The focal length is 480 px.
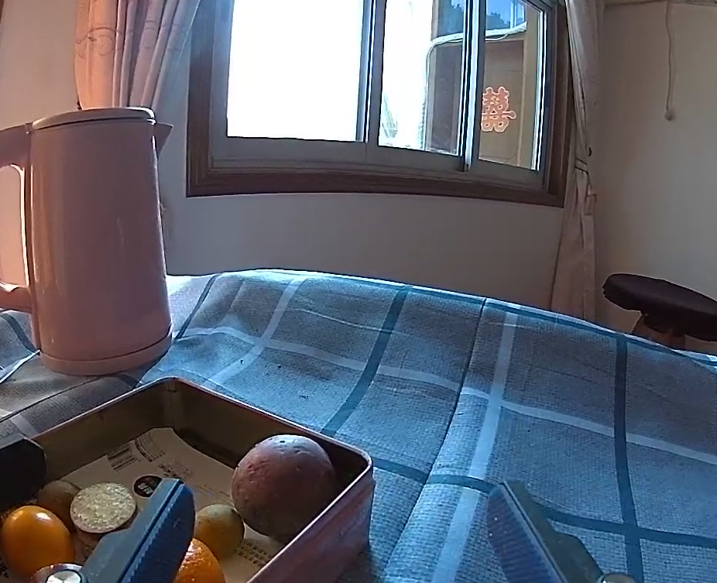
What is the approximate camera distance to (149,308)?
399 millimetres

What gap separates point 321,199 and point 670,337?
1.516 metres

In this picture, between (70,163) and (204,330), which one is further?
(204,330)

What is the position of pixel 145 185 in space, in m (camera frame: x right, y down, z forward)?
(-0.184, -0.098, 0.383)

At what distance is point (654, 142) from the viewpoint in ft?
6.676

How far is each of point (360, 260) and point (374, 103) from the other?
526 millimetres

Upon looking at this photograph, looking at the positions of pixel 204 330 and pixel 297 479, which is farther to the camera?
pixel 204 330

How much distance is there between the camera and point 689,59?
1.783m

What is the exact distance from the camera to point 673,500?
0.243m

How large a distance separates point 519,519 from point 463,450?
21.2cm

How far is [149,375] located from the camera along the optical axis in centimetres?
36.6

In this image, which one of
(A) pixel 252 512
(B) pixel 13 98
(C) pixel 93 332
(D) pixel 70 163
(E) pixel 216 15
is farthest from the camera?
(E) pixel 216 15

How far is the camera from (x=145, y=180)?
381 mm

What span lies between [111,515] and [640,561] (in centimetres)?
27.0

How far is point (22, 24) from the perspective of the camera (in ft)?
2.439

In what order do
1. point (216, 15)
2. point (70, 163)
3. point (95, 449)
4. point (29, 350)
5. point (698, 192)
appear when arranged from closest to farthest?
point (95, 449) < point (70, 163) < point (29, 350) < point (216, 15) < point (698, 192)

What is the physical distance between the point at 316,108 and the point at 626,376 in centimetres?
128.5

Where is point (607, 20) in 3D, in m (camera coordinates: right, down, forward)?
(1.374, -1.559, 2.073)

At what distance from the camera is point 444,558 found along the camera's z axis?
199 millimetres

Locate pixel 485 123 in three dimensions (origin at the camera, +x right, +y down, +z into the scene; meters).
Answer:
(0.547, -0.740, 1.932)

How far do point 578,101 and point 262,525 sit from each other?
7.860 feet

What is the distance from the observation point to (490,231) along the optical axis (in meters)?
1.919

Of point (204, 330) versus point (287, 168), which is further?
point (287, 168)
